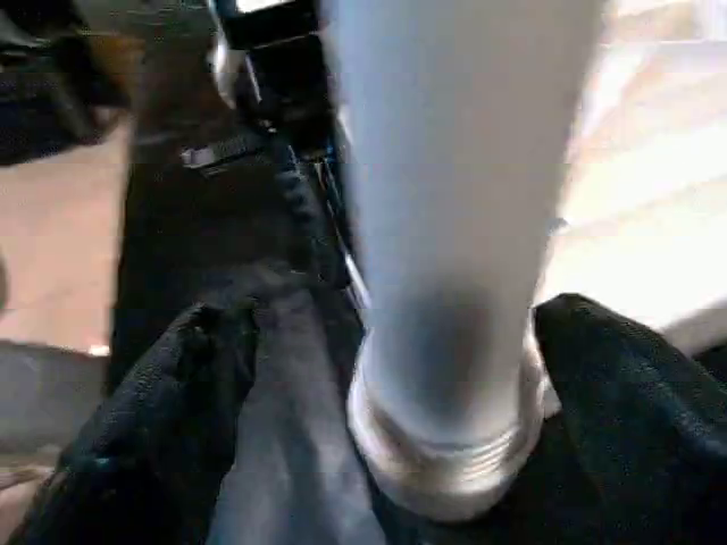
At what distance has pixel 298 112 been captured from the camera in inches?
7.81

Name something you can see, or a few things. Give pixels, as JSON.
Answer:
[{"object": "threaded collar", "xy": [449, 455]}]
